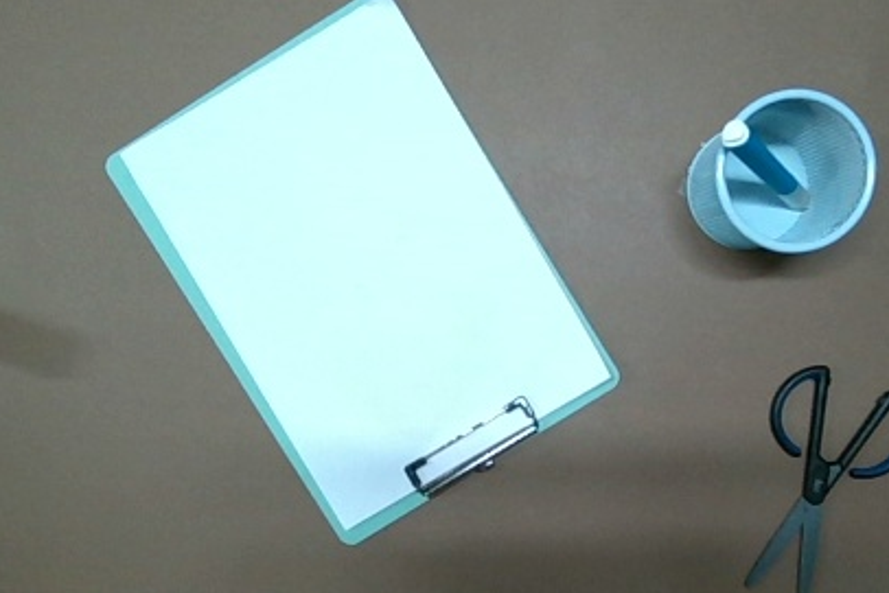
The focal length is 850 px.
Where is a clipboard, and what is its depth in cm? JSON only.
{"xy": [360, 250], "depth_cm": 56.7}
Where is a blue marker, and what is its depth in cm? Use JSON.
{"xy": [767, 165], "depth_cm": 49.7}
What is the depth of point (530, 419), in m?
0.567
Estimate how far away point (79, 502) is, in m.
0.582
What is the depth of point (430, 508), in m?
0.580
